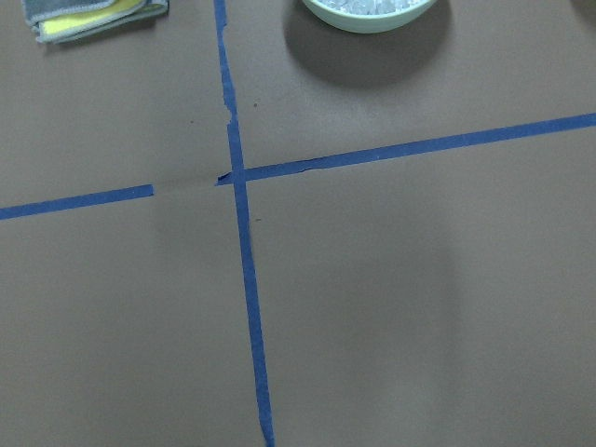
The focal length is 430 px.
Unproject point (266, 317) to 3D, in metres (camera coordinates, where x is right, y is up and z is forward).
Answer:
(-0.025, -0.074, 0.335)

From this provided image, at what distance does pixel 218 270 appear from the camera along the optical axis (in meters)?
0.34

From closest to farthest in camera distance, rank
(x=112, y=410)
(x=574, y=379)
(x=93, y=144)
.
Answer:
(x=574, y=379) → (x=112, y=410) → (x=93, y=144)

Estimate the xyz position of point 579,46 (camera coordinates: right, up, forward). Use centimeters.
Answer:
(22.0, 13.8, 33.6)

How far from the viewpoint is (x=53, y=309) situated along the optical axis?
35.3cm

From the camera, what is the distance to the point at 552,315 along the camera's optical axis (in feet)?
1.03

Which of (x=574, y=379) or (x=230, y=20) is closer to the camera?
(x=574, y=379)

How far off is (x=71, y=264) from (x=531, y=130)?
15.09 inches

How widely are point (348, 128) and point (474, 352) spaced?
195 mm

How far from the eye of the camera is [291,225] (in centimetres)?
34.2

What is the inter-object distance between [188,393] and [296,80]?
0.27 metres

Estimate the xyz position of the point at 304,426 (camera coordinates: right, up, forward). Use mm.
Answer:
(4, -153, 323)

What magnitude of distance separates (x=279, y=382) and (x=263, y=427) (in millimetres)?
36

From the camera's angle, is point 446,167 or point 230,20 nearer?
point 446,167

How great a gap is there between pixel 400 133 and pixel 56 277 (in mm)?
305

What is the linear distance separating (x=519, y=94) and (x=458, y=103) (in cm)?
4.7

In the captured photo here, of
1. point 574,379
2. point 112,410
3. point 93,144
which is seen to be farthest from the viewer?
point 93,144

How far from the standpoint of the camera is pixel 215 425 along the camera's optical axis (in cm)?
32.9

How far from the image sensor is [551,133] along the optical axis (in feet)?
1.08

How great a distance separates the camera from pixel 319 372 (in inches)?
12.86

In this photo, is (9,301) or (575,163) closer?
(575,163)

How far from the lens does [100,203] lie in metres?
0.36

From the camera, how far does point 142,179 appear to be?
35.8 cm
